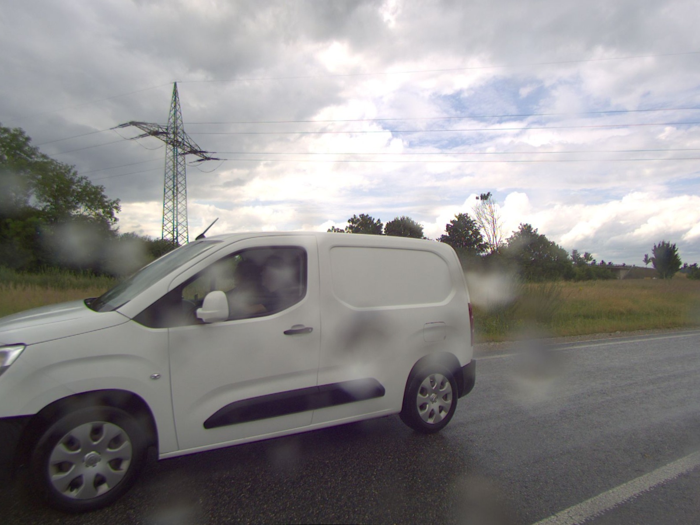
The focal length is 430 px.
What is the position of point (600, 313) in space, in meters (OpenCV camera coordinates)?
(8.40, 1.66, 14.97)

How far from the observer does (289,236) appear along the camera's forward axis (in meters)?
4.20

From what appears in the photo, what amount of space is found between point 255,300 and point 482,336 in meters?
2.37

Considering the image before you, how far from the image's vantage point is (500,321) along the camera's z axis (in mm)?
4520

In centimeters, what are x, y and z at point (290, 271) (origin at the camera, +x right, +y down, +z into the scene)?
(-47, 6, 332)

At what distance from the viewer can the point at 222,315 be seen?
2989 mm

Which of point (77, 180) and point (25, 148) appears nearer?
point (25, 148)

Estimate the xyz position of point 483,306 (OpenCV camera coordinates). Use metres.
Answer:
(1.31, 0.43, 4.36)

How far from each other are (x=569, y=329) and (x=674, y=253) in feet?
230

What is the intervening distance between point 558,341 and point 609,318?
5381mm

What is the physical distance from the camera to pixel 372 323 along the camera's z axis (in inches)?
142

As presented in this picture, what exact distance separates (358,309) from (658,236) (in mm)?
69797

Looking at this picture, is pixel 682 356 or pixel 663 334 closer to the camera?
pixel 682 356

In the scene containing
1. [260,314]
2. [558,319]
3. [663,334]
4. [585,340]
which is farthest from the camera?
[558,319]

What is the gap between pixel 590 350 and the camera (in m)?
8.44

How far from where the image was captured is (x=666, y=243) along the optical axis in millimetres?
58723

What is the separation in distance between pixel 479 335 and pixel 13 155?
140 ft

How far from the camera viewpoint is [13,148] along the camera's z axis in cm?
3710

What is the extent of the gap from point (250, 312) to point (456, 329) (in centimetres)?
203

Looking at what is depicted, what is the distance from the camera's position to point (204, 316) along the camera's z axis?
2955 mm

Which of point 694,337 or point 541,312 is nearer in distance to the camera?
point 694,337

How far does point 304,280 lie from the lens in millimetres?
3390

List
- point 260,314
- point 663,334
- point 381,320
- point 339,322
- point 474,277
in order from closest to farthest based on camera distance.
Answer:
point 260,314
point 339,322
point 381,320
point 474,277
point 663,334
